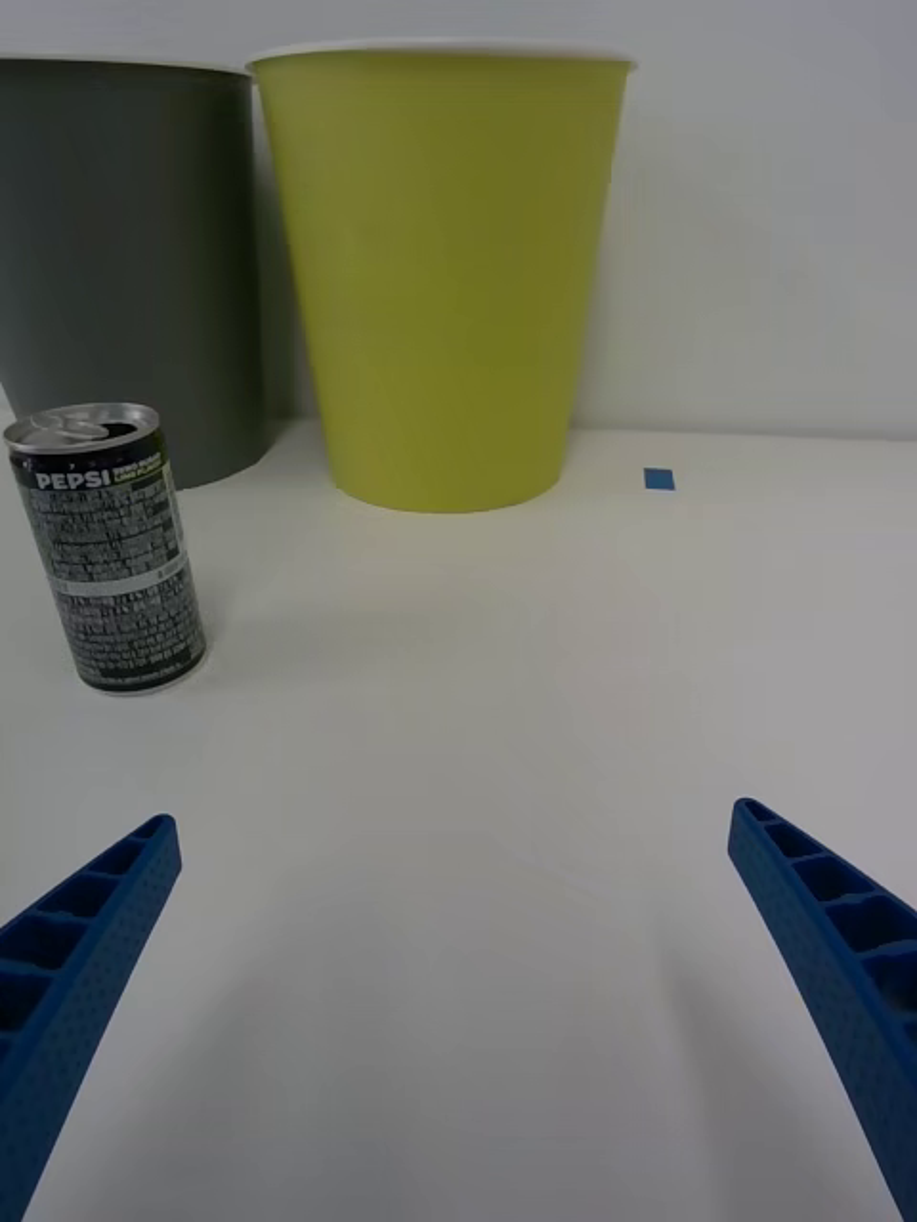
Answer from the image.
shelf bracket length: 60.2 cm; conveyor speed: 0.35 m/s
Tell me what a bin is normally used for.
It is normally used for holding trash or other discarded items.
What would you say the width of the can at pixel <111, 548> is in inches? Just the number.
2.0
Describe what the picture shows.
An opened Pepsi can stands on a white surface in front of a dark gray bin and a yellow-green bin, with two blue gripper fingers at the bottom edges.
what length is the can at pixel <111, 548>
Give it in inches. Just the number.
4.4
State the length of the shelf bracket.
60.2 cm
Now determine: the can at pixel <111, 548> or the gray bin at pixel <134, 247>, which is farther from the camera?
gray bin
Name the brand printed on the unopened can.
The can is actually open; it says Pepsi.
